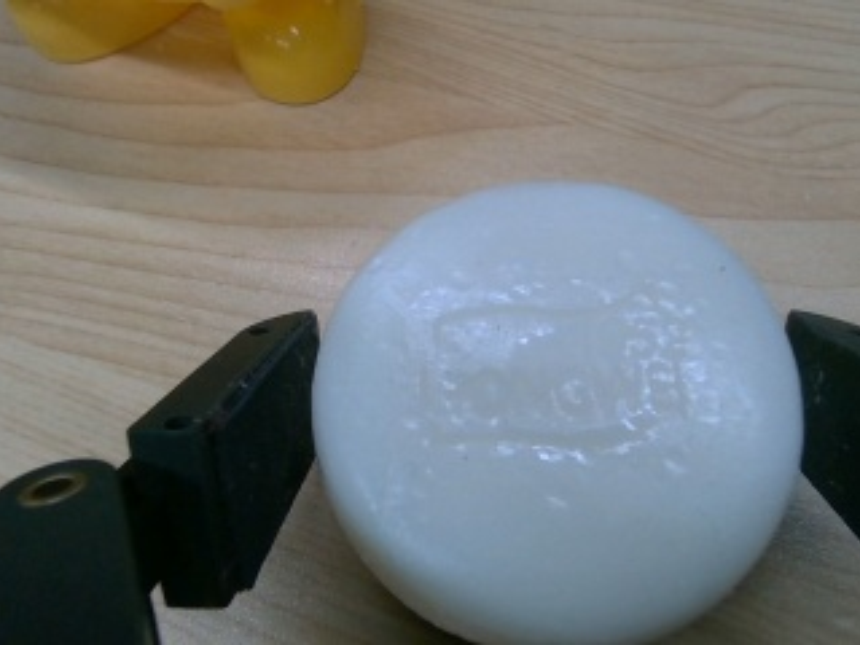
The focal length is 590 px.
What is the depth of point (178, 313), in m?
0.118
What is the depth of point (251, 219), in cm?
12.7
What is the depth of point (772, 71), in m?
0.144
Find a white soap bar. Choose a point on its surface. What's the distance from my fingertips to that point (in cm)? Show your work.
Where the fingertips would meet: at (545, 356), depth: about 11.2 cm
White soap bar: at (557, 393), depth: about 6.8 cm
Forward = object depth - fingertip depth = 6.8 - 11.2 = -4.4 cm
Right of the fingertips: about -0.2 cm
Down from the fingertips: about 0.2 cm
Distance = sqrt(forward^2 + right^2 + down^2) = sqrt((-4.4)^2 + (-0.2)^2 + 0.2^2) = 4.4 cm
